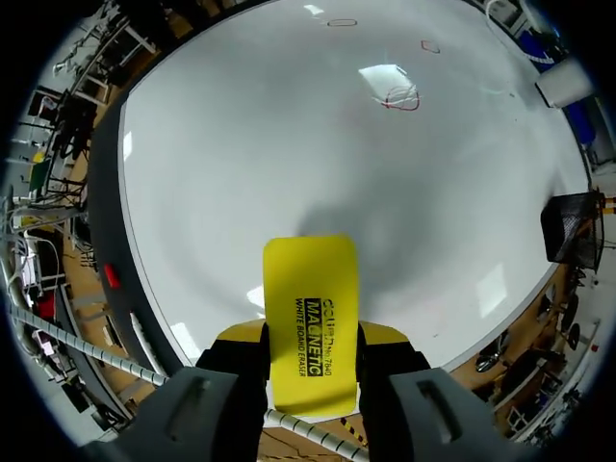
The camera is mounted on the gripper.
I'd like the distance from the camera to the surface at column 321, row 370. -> 8.3 centimeters.
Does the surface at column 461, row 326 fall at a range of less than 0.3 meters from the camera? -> yes
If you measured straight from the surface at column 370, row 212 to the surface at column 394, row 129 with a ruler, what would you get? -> ~7.8 centimeters
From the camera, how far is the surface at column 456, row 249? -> That's 14.4 centimeters.
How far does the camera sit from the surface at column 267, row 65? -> It's about 15.7 centimeters away.
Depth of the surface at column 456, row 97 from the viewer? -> I'd say 13.7 centimeters.
